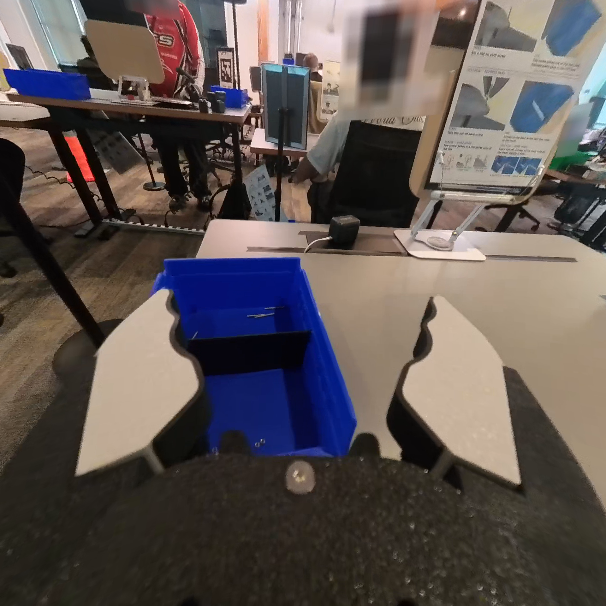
how far is it the surface at 319,206 to the surface at 198,376
No need to be exact. Say it as you would aloud. One hundred fifty-three centimetres
how far is it the surface at 393,325 to the surface at 227,21
No need to be exact. Say it as you would aloud. Six hundred ninety-three centimetres
how far is it the surface at 128,75 to the surface at 427,230
No need to be exact. Say it as you would aloud. One hundred ninety-one centimetres
